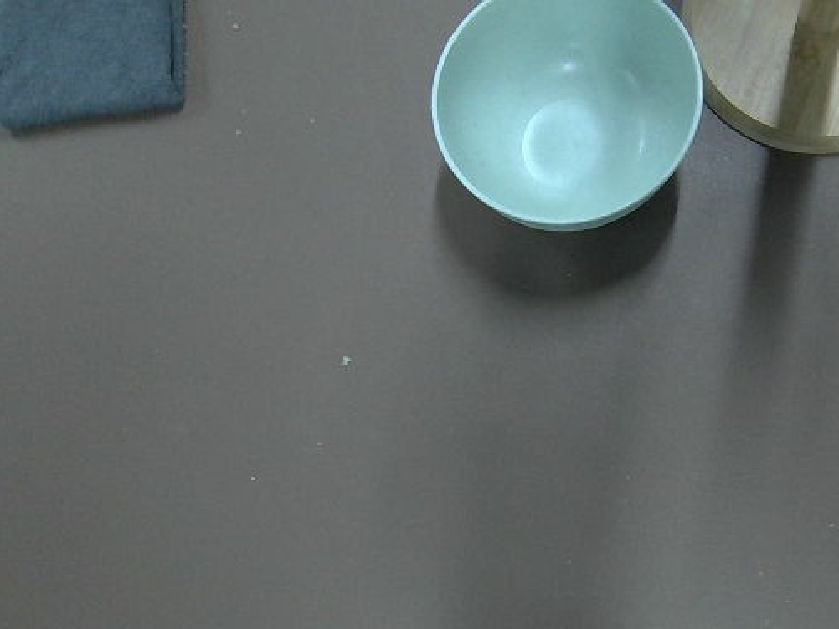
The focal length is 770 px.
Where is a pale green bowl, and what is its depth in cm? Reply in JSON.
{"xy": [566, 104], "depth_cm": 43.2}
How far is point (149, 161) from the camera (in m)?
0.467
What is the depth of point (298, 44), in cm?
46.5
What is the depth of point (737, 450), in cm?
40.6
